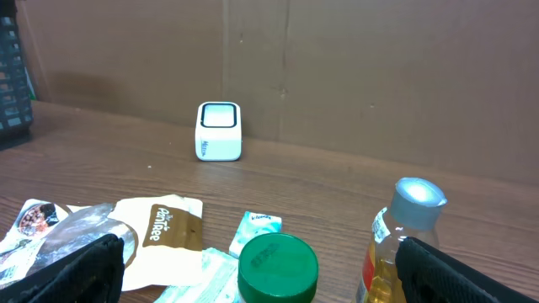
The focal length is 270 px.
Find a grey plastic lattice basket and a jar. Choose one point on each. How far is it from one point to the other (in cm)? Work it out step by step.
Grey plastic lattice basket: pixel (15, 105), depth ≈ 54.0 cm
Jar: pixel (278, 270), depth ≈ 21.2 cm
Offset across the image ≈ 54.3 cm
Depth offset = 54.0 - 21.2 = 32.8 cm
Total distance = √(offset across the image² + depth offset²) = √(54.3² + 32.8²) = 63.4 cm
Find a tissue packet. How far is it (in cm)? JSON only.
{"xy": [258, 224], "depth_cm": 34.3}
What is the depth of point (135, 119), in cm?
74.7
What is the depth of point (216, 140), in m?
0.525
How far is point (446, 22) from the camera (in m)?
0.467
